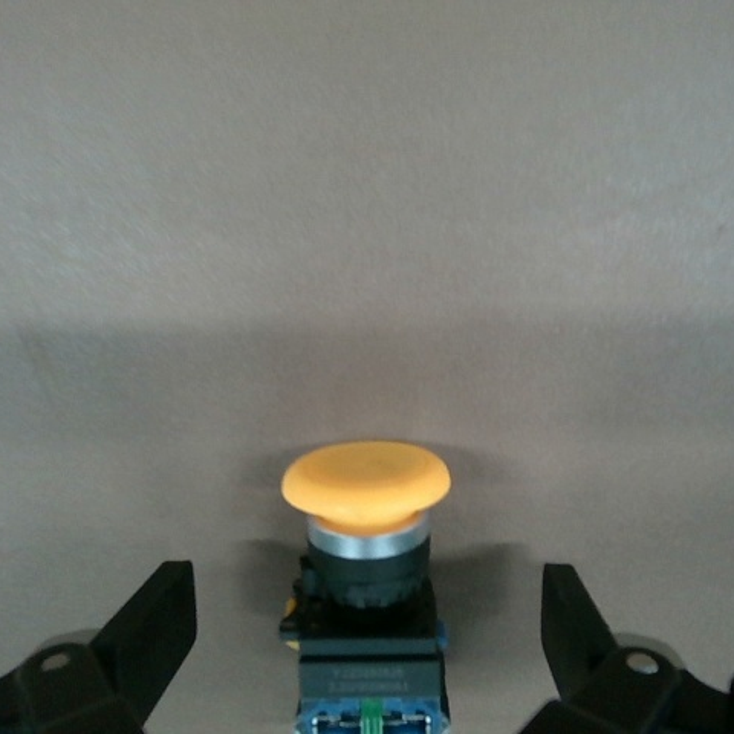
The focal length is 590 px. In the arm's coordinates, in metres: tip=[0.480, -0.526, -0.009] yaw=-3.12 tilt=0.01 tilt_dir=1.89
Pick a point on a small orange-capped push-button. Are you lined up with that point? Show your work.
Small orange-capped push-button: at (364, 488)
Going straight down, the gripper lands at: (368, 597)
Offset right in the image ≈ 0.003 m
Offset up in the image ≈ 0.041 m
Image right, in the arm's axes = (cos(yaw), sin(yaw)) = (cos(-3.12), sin(-3.12)) = (-1.000, -0.022)
Image up, in the arm's axes = (-sin(yaw), cos(yaw)) = (0.022, -1.000)
Move = offset right * image right + offset up * image up = 0.003 * (-1.000, -0.022) + 0.041 * (0.022, -1.000) = (-0.002, -0.041) m
New position = tip + move = (0.480, -0.526) + (-0.002, -0.041) = (0.478, -0.567) m
Length of the move = sqrt((-0.002)^2 + (-0.041)^2) = 0.041 m
Lined up (within 0.02 m)? 0.041 >= 0.02, so no
